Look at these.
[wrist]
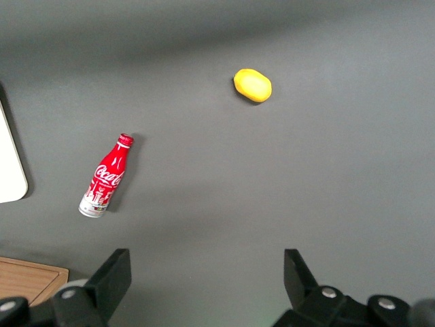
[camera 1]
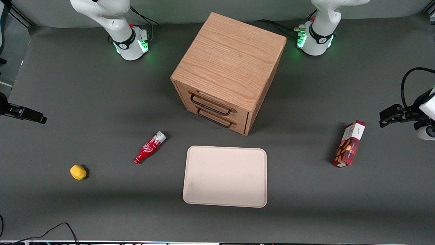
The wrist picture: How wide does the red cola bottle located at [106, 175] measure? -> 54 mm.
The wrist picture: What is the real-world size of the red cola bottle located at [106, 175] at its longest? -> 195 mm.
